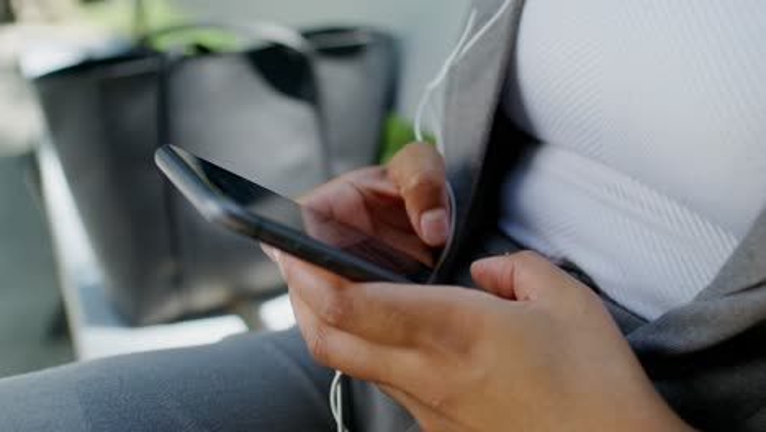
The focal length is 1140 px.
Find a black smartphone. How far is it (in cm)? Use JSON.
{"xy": [287, 221], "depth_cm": 49.9}
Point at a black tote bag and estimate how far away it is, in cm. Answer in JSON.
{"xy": [216, 128], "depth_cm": 100.2}
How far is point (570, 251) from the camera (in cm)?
59.7
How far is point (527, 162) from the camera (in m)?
0.634
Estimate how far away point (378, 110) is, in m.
1.133
